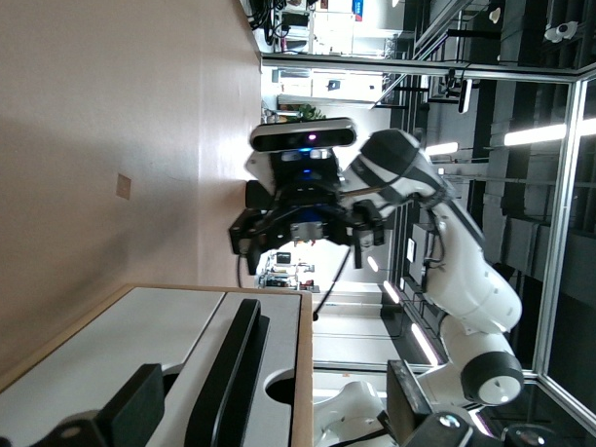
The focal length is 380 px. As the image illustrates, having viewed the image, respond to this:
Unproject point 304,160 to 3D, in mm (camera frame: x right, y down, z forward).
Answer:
(7, -72, 433)

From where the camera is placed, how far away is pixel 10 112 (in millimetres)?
249

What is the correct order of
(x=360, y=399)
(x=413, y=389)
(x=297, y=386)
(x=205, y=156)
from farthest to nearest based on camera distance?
(x=360, y=399) > (x=205, y=156) > (x=297, y=386) > (x=413, y=389)

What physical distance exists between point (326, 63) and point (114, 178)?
1.132m

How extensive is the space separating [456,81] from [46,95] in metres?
1.415

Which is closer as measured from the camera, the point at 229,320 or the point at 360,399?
the point at 229,320

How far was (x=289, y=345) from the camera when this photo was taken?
307 mm

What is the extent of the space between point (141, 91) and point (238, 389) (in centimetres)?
35.9

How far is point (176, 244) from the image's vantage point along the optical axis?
0.586m

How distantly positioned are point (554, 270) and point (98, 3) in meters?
1.675

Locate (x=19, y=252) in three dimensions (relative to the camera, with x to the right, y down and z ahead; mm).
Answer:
(-194, 20, 263)

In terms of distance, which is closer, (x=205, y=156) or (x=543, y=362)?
(x=205, y=156)

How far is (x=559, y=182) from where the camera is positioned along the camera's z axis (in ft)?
4.683

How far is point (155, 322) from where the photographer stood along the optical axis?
0.343m

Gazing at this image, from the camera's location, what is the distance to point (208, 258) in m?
0.794

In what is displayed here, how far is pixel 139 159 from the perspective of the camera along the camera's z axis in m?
0.443

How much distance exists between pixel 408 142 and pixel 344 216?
176 millimetres

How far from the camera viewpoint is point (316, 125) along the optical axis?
40.7 centimetres

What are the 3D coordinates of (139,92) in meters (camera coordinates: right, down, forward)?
(-0.182, -0.151, 0.435)

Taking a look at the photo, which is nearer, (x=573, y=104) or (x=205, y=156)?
(x=205, y=156)

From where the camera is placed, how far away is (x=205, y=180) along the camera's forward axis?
0.737 meters

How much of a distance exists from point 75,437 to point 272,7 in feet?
4.385

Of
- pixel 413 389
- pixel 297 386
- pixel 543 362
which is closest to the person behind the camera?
pixel 413 389
